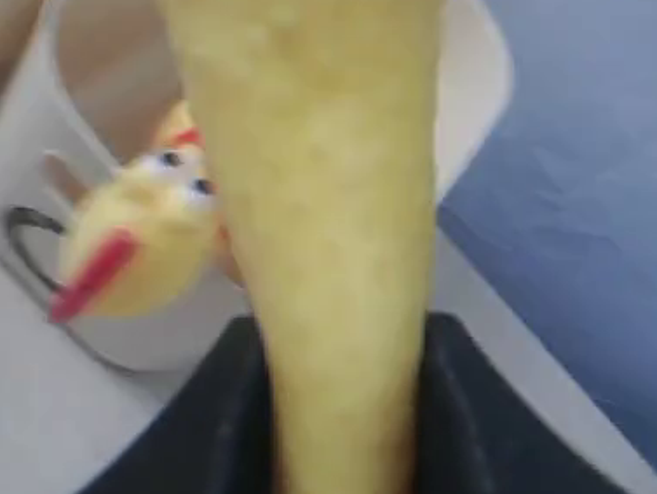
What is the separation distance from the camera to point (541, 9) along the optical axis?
60.9 centimetres

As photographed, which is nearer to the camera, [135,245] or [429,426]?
[429,426]

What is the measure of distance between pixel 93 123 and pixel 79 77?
0.034 meters

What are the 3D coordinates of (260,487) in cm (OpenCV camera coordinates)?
(-0.6, 2.1, 7.8)

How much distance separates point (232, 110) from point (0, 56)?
0.370 meters

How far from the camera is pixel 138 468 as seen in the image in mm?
78

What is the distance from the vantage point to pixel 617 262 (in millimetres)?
700

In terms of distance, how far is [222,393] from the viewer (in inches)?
3.54

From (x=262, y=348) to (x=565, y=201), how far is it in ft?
2.065

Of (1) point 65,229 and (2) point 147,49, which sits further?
(2) point 147,49

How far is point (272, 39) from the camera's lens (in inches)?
3.26

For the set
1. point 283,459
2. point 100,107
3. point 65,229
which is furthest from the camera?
point 100,107

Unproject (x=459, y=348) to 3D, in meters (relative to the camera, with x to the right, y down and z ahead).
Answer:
(0.015, 0.011, 0.099)

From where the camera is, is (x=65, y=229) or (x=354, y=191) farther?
(x=65, y=229)

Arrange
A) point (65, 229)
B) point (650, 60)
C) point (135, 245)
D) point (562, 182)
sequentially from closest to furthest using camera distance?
point (135, 245) → point (65, 229) → point (650, 60) → point (562, 182)

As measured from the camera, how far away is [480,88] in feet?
1.529

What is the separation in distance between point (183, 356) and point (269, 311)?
1.005ft

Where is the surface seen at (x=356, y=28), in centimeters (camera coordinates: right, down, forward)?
(0.3, -2.2, 8.3)

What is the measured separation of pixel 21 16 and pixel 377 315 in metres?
0.335

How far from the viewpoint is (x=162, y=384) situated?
449 mm

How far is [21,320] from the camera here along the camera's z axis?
0.423 m

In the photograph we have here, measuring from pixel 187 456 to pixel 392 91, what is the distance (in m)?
0.040

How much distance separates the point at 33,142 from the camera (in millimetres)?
337
